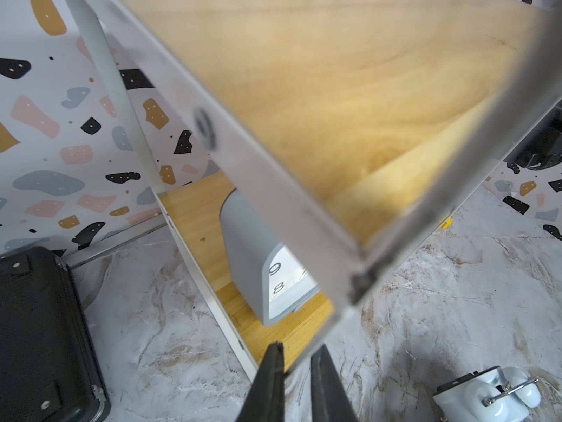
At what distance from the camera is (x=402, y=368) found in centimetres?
31.2

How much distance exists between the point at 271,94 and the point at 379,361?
366 mm

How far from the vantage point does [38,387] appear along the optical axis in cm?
22.8

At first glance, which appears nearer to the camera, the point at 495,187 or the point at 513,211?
the point at 513,211

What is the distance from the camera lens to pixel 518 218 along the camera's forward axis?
51.1 centimetres

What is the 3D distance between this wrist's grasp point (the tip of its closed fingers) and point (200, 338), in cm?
27.0

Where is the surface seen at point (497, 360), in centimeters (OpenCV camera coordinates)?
(33.1, 21.3, 32.8)

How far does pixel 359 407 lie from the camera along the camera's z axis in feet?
0.928

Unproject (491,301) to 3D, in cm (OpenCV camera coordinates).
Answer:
(37.3, 14.9, 38.5)

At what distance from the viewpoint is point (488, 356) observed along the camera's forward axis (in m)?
0.330

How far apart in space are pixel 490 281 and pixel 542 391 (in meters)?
0.159

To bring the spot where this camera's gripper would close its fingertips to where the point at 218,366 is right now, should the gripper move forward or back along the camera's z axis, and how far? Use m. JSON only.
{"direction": "forward", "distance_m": 0.205}

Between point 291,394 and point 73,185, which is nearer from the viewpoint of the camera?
point 291,394

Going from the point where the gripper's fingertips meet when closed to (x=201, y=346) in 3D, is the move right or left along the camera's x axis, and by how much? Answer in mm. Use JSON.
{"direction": "left", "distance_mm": 109}

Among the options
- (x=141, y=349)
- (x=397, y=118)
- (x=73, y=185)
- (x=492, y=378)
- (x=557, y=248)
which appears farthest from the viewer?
(x=557, y=248)

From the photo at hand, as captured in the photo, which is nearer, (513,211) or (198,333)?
(198,333)

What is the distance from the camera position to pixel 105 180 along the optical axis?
0.356 metres

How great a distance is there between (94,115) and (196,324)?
0.889ft

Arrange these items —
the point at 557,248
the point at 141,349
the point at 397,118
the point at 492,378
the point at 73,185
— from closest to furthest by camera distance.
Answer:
the point at 397,118, the point at 492,378, the point at 141,349, the point at 73,185, the point at 557,248

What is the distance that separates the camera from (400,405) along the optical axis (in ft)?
0.939

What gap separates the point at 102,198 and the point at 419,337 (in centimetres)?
51.3

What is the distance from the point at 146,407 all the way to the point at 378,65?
36.6 cm

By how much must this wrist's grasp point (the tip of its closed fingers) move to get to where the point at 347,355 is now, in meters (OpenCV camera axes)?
(0.086, 0.134, 0.224)

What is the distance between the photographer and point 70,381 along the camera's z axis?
234 mm

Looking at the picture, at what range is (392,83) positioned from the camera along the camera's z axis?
74mm

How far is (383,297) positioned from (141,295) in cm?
36.3

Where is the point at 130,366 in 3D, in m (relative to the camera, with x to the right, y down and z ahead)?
(-0.179, 0.175, 0.292)
